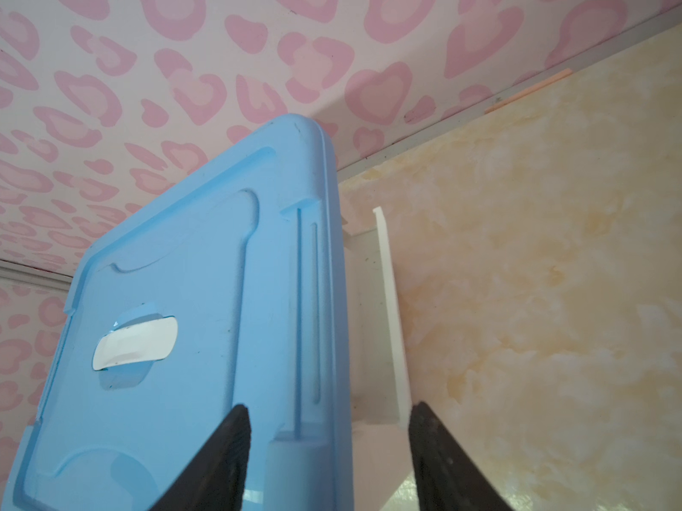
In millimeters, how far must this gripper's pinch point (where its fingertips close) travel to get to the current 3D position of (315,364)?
26

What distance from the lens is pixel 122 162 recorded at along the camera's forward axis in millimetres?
389

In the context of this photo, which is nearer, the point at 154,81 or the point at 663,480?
the point at 663,480

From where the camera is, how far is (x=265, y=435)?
0.115m

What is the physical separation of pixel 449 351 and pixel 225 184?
0.731 ft

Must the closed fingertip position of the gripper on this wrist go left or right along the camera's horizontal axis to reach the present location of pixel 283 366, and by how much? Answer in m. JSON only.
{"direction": "left", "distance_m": 0.019}

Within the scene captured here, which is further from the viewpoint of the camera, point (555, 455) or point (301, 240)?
point (555, 455)

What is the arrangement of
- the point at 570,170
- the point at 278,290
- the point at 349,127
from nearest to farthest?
the point at 278,290 → the point at 570,170 → the point at 349,127

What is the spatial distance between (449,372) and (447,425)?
3.8 centimetres

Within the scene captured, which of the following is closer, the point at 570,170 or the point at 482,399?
the point at 482,399

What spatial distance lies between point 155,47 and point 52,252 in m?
0.601

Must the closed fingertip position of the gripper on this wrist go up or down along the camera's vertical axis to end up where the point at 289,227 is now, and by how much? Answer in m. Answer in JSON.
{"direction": "up", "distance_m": 0.064}

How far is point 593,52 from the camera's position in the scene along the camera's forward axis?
0.285 m

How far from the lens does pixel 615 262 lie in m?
0.218

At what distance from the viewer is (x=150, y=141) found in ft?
1.185

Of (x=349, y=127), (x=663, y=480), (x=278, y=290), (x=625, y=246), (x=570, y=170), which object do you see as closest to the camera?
(x=278, y=290)

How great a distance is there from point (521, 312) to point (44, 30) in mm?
480

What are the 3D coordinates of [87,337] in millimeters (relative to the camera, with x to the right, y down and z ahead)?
(-224, 68, 238)

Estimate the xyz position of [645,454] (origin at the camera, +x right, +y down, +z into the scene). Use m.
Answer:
(0.184, 0.113, 0.183)

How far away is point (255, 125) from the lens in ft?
1.146

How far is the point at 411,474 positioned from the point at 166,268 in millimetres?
248

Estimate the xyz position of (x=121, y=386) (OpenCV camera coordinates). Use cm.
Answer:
(-14.8, 8.2, 18.4)

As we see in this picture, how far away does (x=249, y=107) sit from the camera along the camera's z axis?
0.327 m

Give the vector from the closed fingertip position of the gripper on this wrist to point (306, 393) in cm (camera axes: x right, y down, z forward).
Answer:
(-0.8, 0.2, 2.1)

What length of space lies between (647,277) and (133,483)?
13.50 inches

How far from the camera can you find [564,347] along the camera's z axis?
0.217 m

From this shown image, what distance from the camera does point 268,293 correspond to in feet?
0.464
